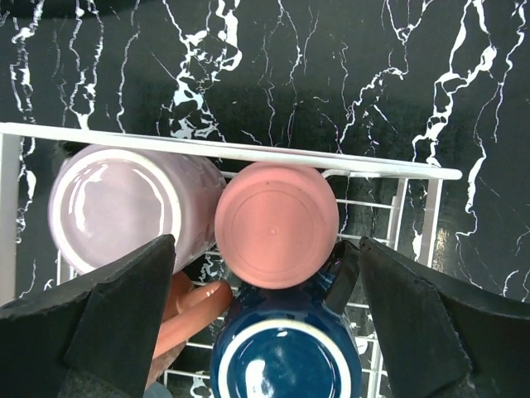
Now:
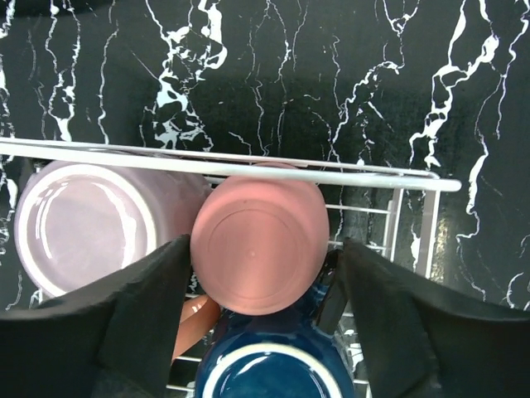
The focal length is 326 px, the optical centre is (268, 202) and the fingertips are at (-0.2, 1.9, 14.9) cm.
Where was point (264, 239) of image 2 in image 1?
[284, 217]
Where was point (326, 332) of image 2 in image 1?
[335, 312]
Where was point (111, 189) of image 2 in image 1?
[141, 173]
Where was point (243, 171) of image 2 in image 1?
[265, 156]
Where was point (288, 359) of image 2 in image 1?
[300, 334]
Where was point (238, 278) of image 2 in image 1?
[259, 253]
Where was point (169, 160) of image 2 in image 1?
[198, 145]
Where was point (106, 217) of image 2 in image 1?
[134, 199]
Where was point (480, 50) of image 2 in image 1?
[479, 59]
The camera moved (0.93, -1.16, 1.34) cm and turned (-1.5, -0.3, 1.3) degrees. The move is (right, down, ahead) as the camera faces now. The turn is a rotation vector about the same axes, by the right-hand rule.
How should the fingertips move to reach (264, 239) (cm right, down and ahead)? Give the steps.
Match in image 1: (284, 217)
Lens distortion: small
With the camera's turn undone = (284, 217) rotated by (1.5, 0.3, -1.3) degrees = (286, 208)
Shift in y = 208 - 239 = -31 px
Pixels from centre = 208 - 202 = 6 px
Depth = (focal length * move down - pixels from centre * move ahead) / shift = (326 * (-1.16) - 6 * 1.34) / (-31) = (-378.16 - 8.04) / (-31) = -386.2 / (-31) = 12.5 cm
Right of the camera = (x - centre x) * depth / focal length = (264 - 268) * 12.5 / 326 = -0.2 cm
Down from the camera = (y - centre y) * depth / focal length = (239 - 202) * 12.5 / 326 = 1.4 cm
Offset = (right, down, depth) - fingertips = (-0.2, 1.4, 12.5) - (-0.2, 1.9, 14.9) = (0.0, -0.5, -2.4) cm
Would the fingertips close on that exact spot? no
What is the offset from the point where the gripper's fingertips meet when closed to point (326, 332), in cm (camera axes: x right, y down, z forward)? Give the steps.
Match in image 1: (335, 312)
Lens distortion: small
With the camera's turn undone = (335, 312) rotated by (1.5, 0.3, -1.3) degrees = (339, 301)
Shift in y = 301 - 332 = -31 px
Pixels from centre = 301 - 202 = 99 px
Depth = (focal length * move down - pixels from centre * move ahead) / shift = (326 * (-1.16) - 99 * 1.34) / (-31) = (-378.16 - 132.66) / (-31) = -510.82 / (-31) = 16.5 cm
Right of the camera = (x - centre x) * depth / focal length = (326 - 268) * 16.5 / 326 = 2.9 cm
Down from the camera = (y - centre y) * depth / focal length = (332 - 202) * 16.5 / 326 = 6.6 cm
Offset = (right, down, depth) - fingertips = (2.9, 6.6, 16.5) - (-0.2, 1.9, 14.9) = (3.1, 4.7, 1.6) cm
Would the fingertips close on that exact spot? no
